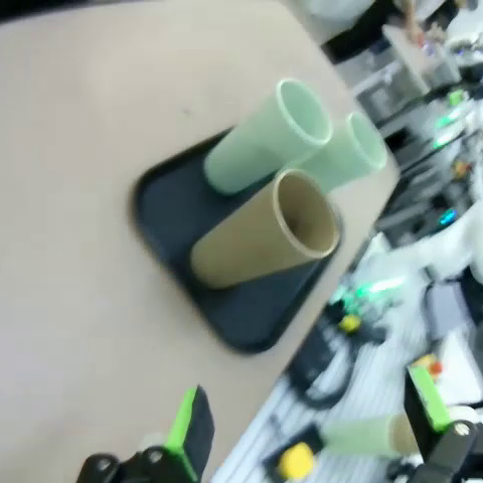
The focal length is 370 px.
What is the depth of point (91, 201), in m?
0.348
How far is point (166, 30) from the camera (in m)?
0.505
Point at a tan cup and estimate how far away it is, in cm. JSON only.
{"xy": [263, 231], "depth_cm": 32.4}
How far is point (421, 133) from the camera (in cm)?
210.1
